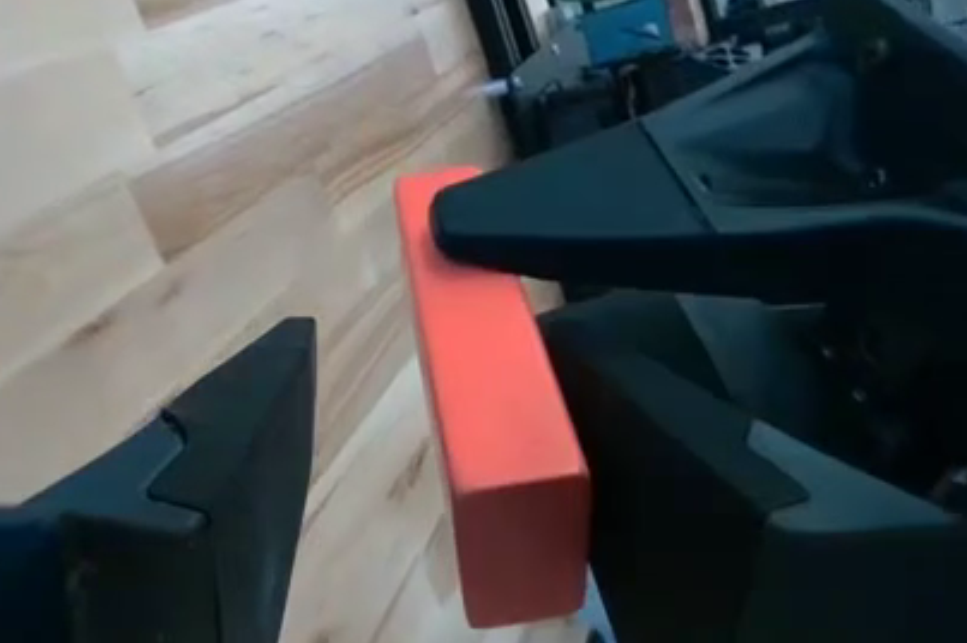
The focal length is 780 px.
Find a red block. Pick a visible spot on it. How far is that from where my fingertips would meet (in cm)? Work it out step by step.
Where the fingertips would meet: at (444, 359), depth ≈ 11.0 cm
Red block: at (519, 478), depth ≈ 8.4 cm
Ahead = object depth - fingertip depth = 8.4 - 11.0 = -2.6 cm
Right of the fingertips ≈ 0.6 cm
Down from the fingertips ≈ 0.9 cm
Distance = √(ahead² + right² + down²) = √((-2.6)² + 0.6² + 0.9²) = 2.8 cm
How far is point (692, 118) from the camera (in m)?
0.126
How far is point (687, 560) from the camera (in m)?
0.071
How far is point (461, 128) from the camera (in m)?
0.570
